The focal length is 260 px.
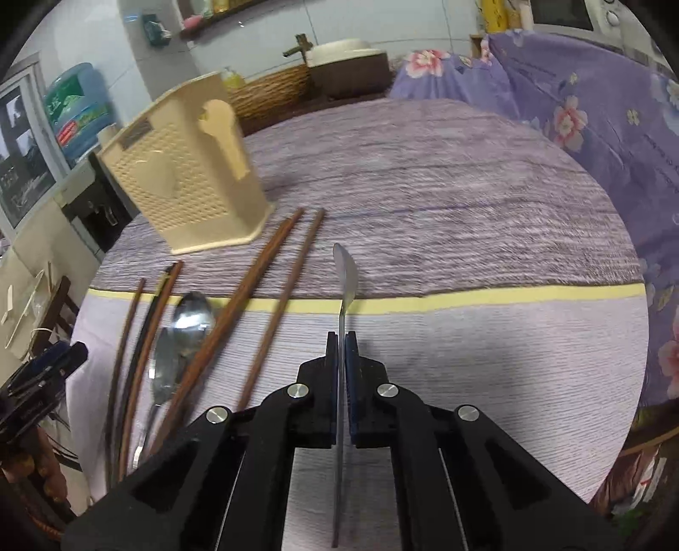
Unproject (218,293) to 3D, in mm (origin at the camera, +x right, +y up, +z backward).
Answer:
(-100, -16, -197)

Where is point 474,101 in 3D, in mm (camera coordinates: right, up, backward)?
(375, 481, -541)

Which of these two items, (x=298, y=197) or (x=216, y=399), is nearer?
(x=216, y=399)

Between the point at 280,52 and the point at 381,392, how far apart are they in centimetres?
129.3

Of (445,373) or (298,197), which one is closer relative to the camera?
(445,373)

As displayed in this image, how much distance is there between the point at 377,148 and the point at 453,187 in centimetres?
13.6

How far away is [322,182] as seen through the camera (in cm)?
27.5

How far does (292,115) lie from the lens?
0.664 metres

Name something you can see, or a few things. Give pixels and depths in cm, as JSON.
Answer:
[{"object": "cream holder", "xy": [186, 177], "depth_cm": 17.9}, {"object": "tablecloth", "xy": [467, 212], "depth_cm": 18.4}]

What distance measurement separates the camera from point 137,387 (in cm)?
14.8

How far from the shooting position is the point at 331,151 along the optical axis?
1.088 ft

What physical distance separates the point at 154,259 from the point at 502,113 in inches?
36.74

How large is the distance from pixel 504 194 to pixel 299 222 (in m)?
0.186

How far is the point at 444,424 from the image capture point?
0.217 feet

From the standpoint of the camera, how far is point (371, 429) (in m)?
0.066

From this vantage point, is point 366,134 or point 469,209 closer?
point 469,209

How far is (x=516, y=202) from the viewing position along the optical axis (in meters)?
0.175

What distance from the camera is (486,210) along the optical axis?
17.9 cm
